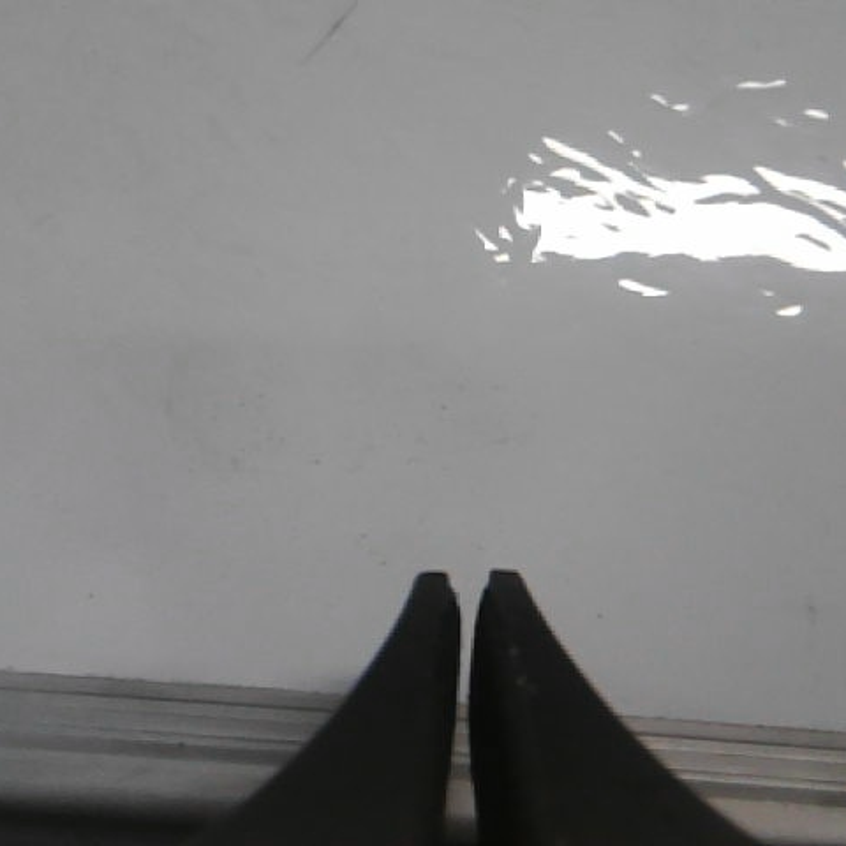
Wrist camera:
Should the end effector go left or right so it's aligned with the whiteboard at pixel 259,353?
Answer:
Left.
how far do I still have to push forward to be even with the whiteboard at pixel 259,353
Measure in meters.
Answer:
Around 0.071 m.
